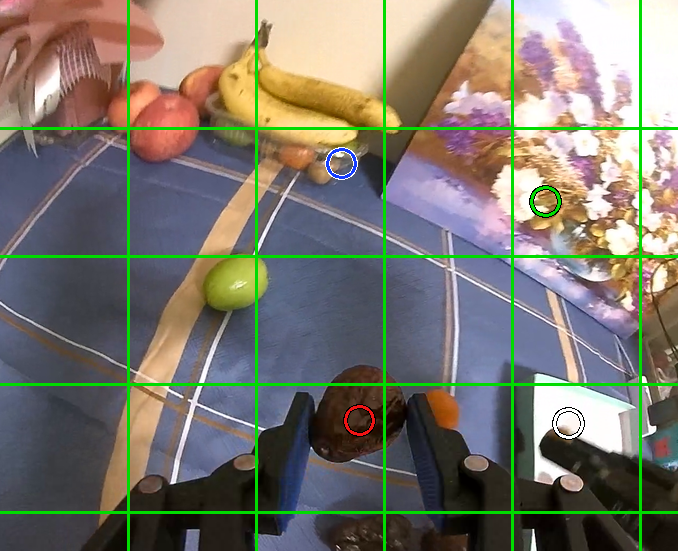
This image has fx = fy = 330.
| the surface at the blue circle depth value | 35.0 centimeters |
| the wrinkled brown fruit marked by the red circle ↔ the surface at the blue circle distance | 30.7 centimeters |
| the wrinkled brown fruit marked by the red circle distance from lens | 9.5 centimeters |
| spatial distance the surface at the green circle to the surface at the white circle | 28.1 centimeters |
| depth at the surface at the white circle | 28.6 centimeters |
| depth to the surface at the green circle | 35.1 centimeters |
